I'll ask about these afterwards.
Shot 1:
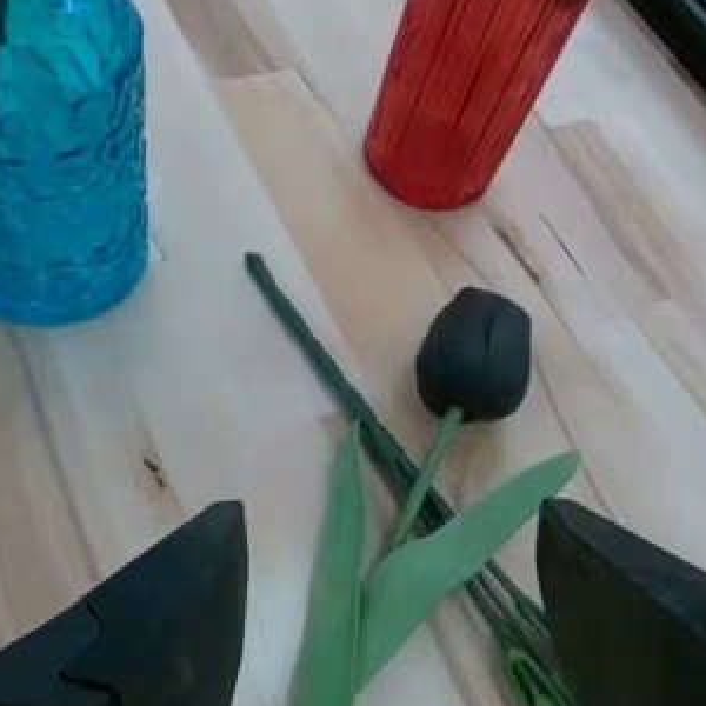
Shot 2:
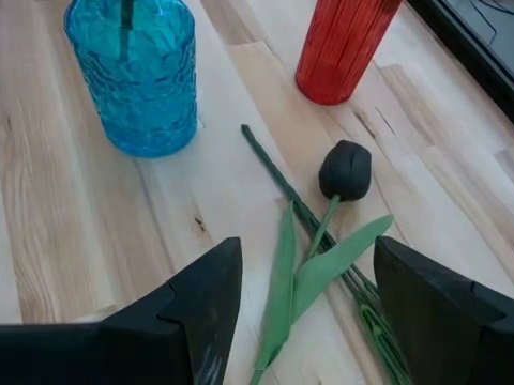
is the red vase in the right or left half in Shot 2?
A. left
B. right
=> B
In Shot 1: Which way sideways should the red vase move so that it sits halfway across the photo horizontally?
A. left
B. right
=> A
